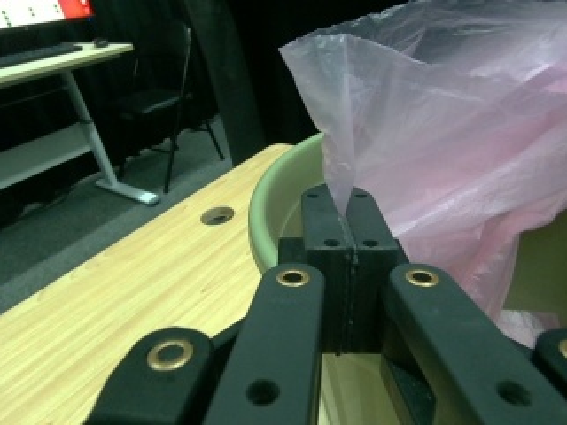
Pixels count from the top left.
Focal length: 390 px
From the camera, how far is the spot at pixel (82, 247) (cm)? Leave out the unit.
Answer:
172.4
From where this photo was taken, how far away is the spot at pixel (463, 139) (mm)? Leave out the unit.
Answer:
165
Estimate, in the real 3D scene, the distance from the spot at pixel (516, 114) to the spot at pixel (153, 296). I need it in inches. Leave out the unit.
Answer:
15.5
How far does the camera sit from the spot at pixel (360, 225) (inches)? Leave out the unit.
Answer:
3.7
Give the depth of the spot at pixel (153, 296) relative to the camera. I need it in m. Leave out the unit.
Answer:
0.437
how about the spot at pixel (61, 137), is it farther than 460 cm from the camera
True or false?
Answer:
false
